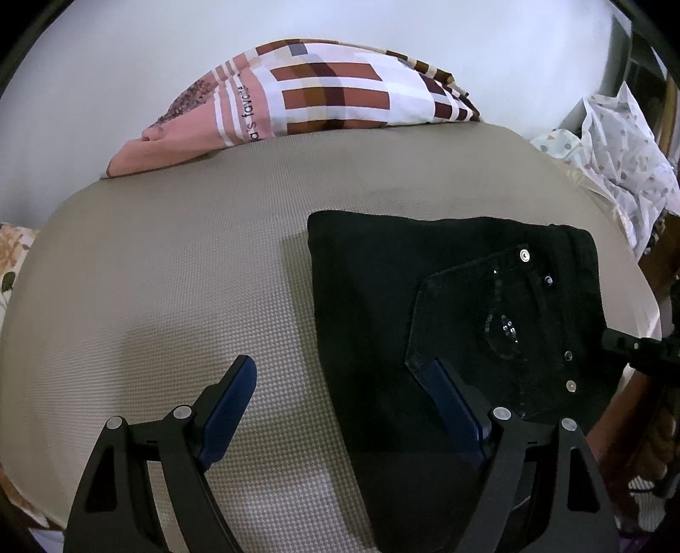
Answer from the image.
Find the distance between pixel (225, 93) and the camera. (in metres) 0.293 metres
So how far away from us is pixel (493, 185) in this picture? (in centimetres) 31.3 centimetres
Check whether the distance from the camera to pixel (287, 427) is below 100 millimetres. no
